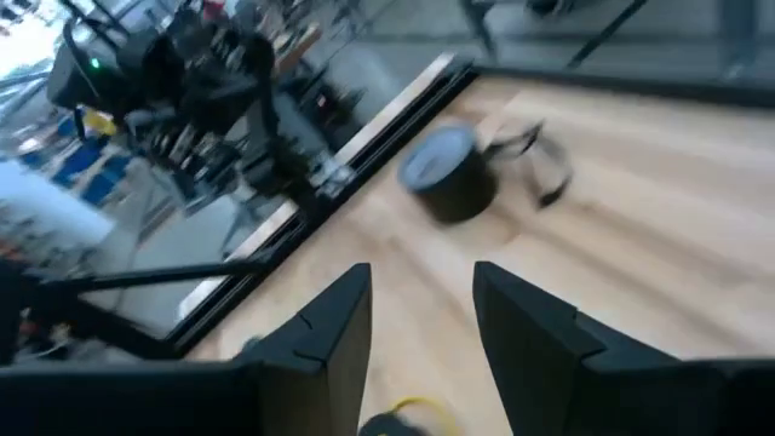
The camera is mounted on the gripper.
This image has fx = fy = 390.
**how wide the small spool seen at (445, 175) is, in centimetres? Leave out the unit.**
11.8

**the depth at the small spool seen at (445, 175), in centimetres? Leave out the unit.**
42.9

